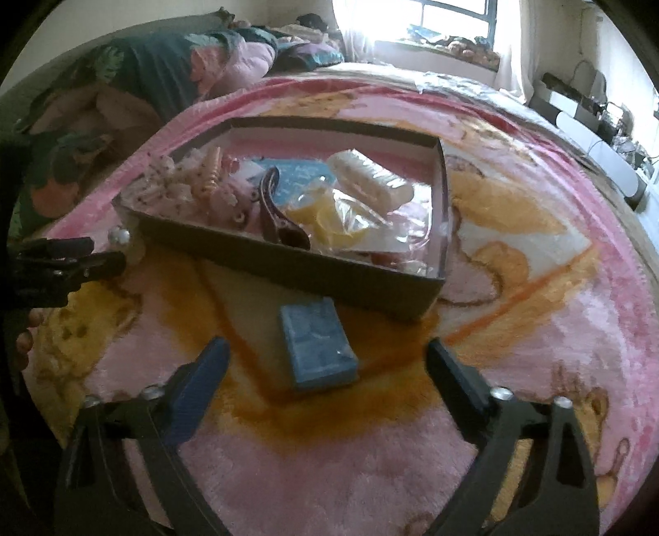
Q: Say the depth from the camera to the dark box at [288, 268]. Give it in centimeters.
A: 14.4
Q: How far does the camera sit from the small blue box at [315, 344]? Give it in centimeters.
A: 11.0
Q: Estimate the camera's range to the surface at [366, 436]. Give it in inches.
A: 4.0
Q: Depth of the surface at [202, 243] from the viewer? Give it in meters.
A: 0.158
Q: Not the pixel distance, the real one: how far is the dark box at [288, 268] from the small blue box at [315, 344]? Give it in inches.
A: 2.0
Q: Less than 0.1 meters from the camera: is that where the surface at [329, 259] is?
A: no
